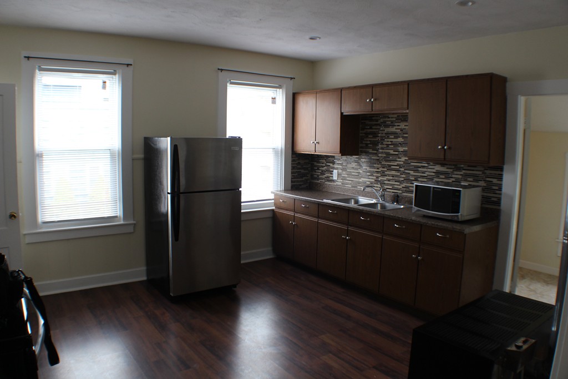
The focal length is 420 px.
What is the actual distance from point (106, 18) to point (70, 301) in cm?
247

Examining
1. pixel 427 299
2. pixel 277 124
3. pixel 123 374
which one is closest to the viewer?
pixel 123 374

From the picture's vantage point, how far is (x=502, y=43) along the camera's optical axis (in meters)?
3.56

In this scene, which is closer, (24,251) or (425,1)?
(425,1)

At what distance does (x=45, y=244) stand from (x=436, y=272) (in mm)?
3473

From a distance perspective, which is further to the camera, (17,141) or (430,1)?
(17,141)

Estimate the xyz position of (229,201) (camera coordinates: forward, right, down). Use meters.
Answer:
(4.04, -0.51, 0.12)

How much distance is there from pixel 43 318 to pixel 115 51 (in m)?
3.16

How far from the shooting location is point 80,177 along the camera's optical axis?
4.00 m

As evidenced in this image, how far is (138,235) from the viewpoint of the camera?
4348 millimetres

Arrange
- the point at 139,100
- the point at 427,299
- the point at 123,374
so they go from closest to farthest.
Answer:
the point at 123,374 → the point at 427,299 → the point at 139,100

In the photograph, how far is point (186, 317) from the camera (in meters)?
3.56

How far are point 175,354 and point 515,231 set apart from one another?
2868 mm

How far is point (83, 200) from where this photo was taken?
4.05 meters

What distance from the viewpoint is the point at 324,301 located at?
12.9 ft

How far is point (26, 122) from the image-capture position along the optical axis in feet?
12.1

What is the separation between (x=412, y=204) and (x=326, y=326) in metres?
1.43

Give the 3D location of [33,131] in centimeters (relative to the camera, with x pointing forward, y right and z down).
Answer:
(373, -220, -51)

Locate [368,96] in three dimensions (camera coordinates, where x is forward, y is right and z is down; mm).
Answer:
(4234, 840, -926)

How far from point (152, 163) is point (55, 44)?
1.33 metres

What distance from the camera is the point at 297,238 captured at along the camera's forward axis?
479 cm

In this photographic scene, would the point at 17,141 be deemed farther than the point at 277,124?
No

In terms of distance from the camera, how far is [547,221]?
4.76m
